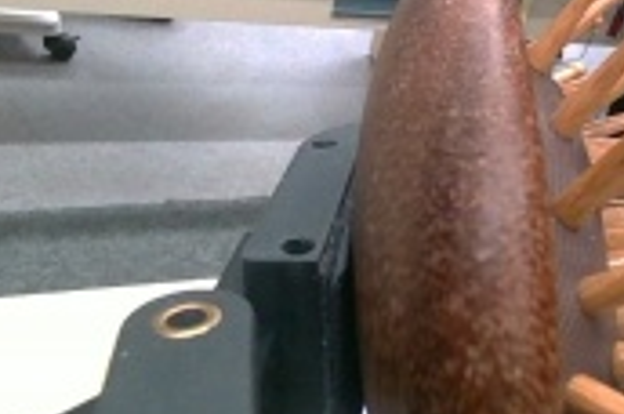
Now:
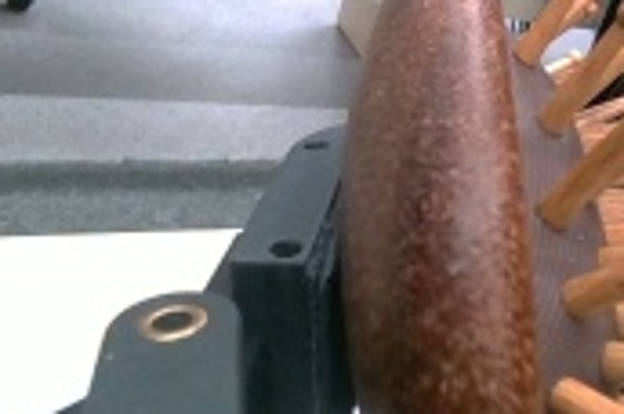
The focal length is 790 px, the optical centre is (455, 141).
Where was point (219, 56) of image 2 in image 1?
[255, 94]
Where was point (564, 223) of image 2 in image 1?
moved
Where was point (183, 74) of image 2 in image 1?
[220, 113]
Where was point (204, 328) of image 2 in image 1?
on the gripper
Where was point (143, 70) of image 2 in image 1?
[182, 112]
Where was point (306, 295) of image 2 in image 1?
on the gripper
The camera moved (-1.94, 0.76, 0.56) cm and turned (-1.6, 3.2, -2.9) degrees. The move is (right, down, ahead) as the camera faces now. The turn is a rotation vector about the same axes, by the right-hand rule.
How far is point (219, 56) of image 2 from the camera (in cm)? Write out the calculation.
Same point in image 1: (255, 94)
Lens distortion: small
Corrected for the turn = (255, 94) rotated by (1.6, -3.2, 2.9) degrees = (210, 60)
Shift in x = 210 - 219 = -9 px, too small to triangulate
Depth ~ 177.8 cm
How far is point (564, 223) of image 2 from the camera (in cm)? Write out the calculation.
Same point in image 1: it moved, so can't triangulate
Depth ~ 9.2 cm
